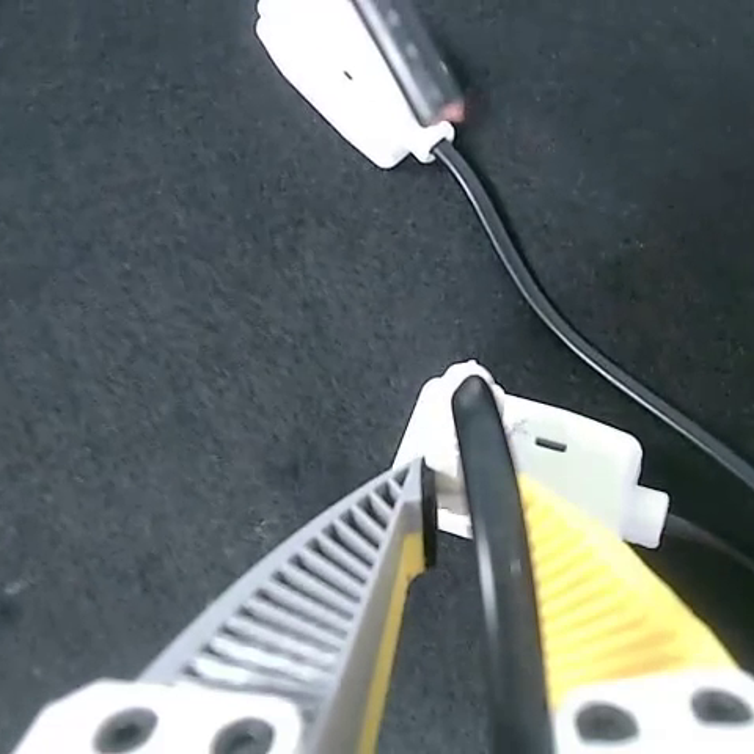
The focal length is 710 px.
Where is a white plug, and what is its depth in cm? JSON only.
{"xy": [319, 43], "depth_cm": 17.7}
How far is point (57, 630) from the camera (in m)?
0.17
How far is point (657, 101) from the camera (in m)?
0.18
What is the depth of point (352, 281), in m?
0.18
